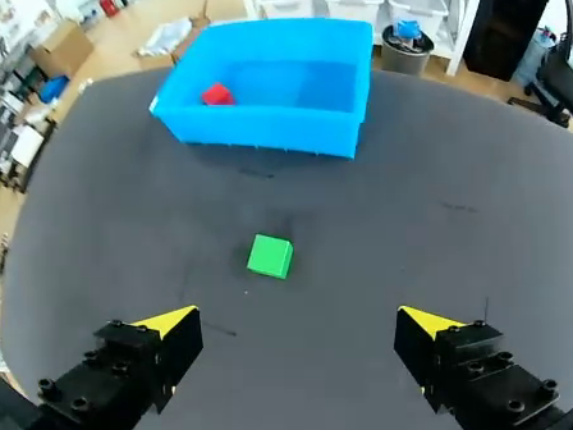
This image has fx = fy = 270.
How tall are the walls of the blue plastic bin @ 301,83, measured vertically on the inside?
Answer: 6.8 centimeters
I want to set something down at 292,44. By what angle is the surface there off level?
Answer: 87 deg
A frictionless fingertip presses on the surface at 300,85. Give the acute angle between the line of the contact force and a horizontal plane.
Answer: 88 deg
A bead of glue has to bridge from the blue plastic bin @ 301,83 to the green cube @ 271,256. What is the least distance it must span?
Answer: 9.4 centimeters
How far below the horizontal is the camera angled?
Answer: 68 deg
